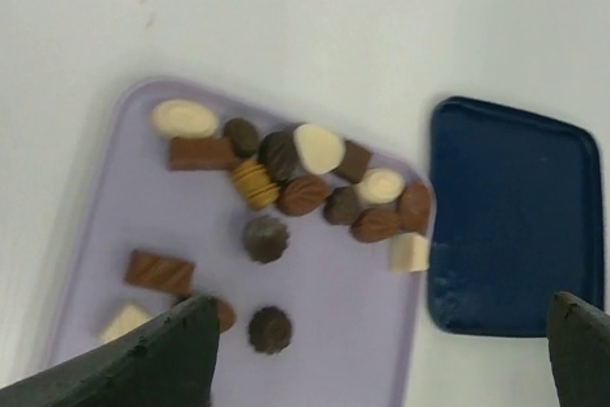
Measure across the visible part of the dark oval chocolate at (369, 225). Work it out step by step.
Actual span ≈ 3.3 cm
Endpoints: (352, 225), (399, 225)
Span in pixels = 399 − 352 = 47 px
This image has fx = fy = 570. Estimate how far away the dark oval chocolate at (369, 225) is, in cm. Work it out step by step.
Distance from the camera = focal length × actual span / span in pixels = 570 × 3.3 / 47 = 40.0 cm
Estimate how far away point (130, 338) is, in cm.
11.0
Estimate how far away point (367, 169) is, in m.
0.40
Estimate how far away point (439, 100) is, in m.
0.45
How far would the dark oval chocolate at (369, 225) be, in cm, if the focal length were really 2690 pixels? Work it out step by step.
Distance from the camera = focal length × actual span / span in pixels = 2690 × 3.3 / 47 = 188.9 cm
